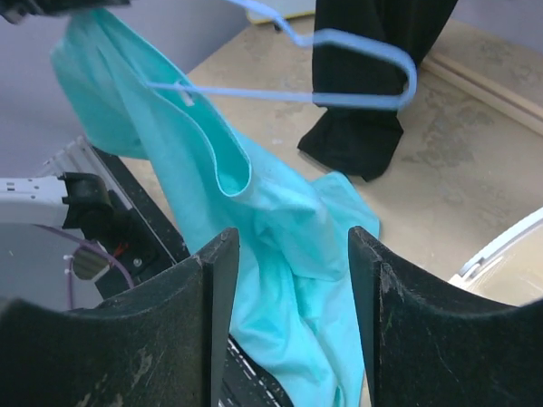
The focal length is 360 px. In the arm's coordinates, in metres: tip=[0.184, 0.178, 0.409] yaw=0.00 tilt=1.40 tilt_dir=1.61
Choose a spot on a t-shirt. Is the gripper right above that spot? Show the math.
T-shirt: pixel (272, 235)
Going straight down, the gripper lands at: (359, 342)
Gap right in the image ≈ -0.105 m
Gap up in the image ≈ 0.137 m
Image right, in the arm's axes = (cos(yaw), sin(yaw)) = (cos(0.00), sin(0.00)) = (1.000, 0.000)
Image up, in the arm's axes = (-sin(yaw), cos(yaw)) = (0.000, 1.000)
Move = gap right × image right + gap up × image up = -0.105 × (1.000, 0.000) + 0.137 × (0.000, 1.000) = (-0.105, 0.137) m
New position = tip + move = (0.184, 0.178) + (-0.105, 0.137) = (0.079, 0.315) m
Distance to move = √((-0.105)² + 0.137²) = 0.173 m
Lined up (within 0.02 m)? 0.173 ≥ 0.02, so no
